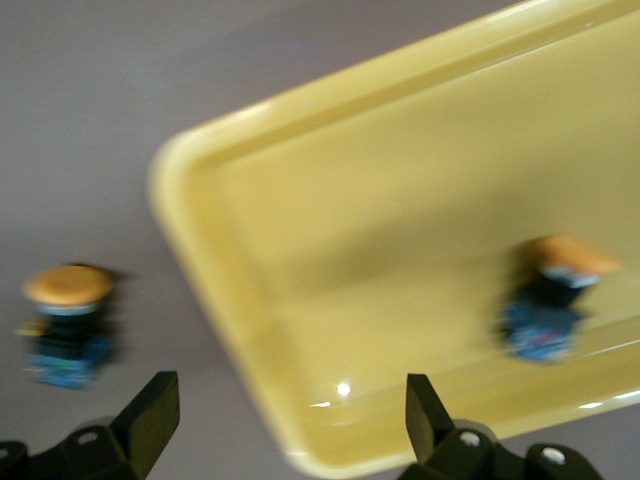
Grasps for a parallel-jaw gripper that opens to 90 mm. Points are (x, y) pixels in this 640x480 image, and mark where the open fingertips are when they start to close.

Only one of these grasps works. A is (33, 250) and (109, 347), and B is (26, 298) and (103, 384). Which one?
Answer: B

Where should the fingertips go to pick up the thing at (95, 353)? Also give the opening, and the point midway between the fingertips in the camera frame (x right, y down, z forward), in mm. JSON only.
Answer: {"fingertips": [[29, 314], [114, 326]], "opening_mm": 57, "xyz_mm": [-170, 54, 261]}

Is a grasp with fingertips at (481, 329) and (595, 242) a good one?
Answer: Yes

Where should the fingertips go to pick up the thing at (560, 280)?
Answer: [[508, 348], [579, 235]]

